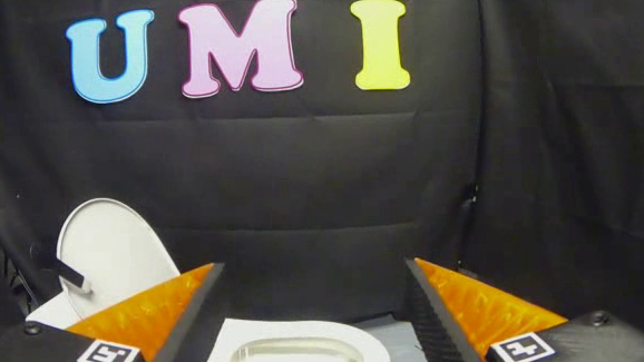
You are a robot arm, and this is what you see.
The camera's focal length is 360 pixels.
<question>Report the point-to-point distance between the point at (x=459, y=179) and the point at (x=62, y=43).
(1) 57.9 in
(2) 38.0 in</question>
<answer>(1) 57.9 in</answer>
<question>Camera-to-point at (x=62, y=43) range?
(1) 36.0 in
(2) 19.2 in</question>
<answer>(1) 36.0 in</answer>
<question>Checking: how far is the point at (x=459, y=179) from my camera right now?
(1) 44.7 in
(2) 21.0 in</question>
<answer>(1) 44.7 in</answer>
